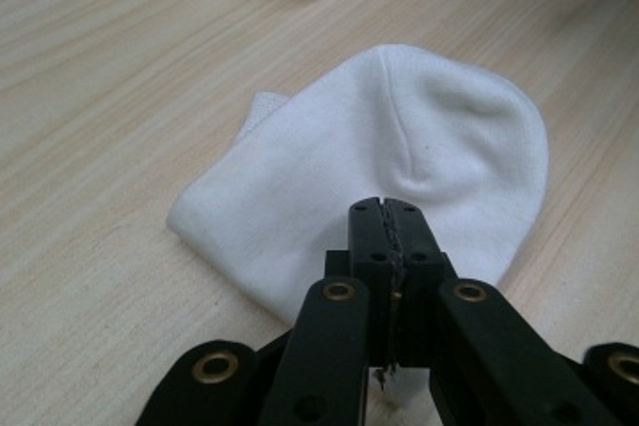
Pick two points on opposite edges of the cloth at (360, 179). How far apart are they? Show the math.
True size ≈ 9.6 cm
Edges: (169, 216), (545, 144)
Apparent size = √((545 − 169)² + (216 − 144)²) = 383 px
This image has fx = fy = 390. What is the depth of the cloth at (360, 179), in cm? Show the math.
Distance = focal length × true size / apparent size = 390 × 9.6 / 383 = 9.8 cm
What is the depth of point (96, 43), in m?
0.147
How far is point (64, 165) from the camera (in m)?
0.123
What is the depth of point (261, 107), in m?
0.137
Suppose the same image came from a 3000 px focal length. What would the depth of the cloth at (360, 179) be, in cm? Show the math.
Distance = focal length × true size / apparent size = 3000 × 9.6 / 383 = 75.2 cm
